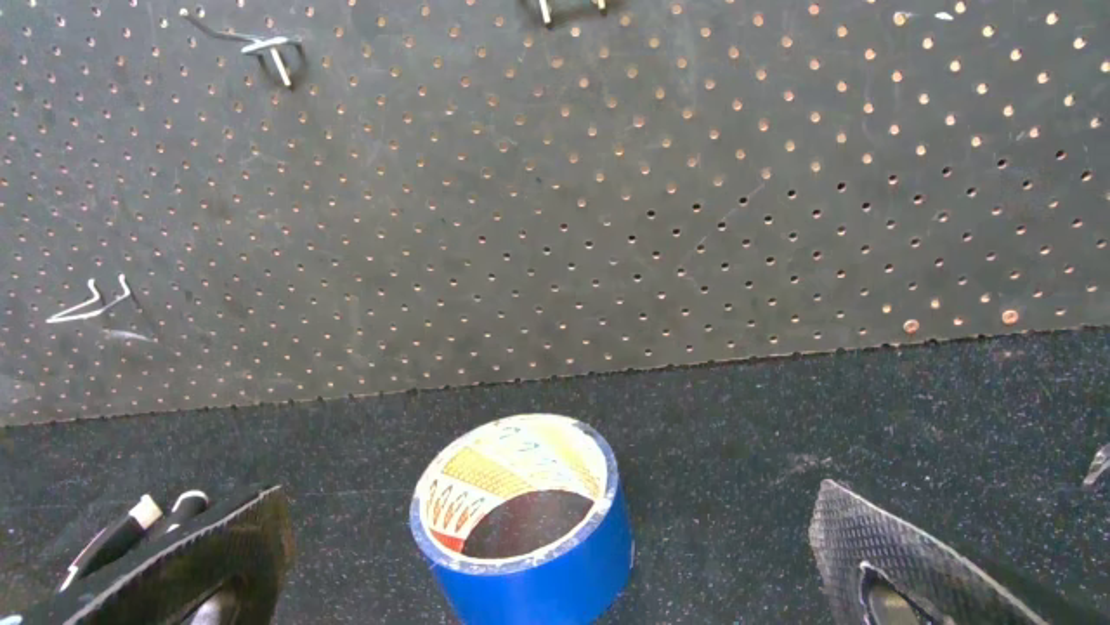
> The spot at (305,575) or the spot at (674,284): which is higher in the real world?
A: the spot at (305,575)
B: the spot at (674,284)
B
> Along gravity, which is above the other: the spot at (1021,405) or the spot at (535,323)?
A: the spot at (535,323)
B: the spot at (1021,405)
A
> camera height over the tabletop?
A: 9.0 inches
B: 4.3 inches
A
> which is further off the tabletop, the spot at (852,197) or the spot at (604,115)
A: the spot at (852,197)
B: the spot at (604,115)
B
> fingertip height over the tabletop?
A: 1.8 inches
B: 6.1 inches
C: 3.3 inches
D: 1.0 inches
B
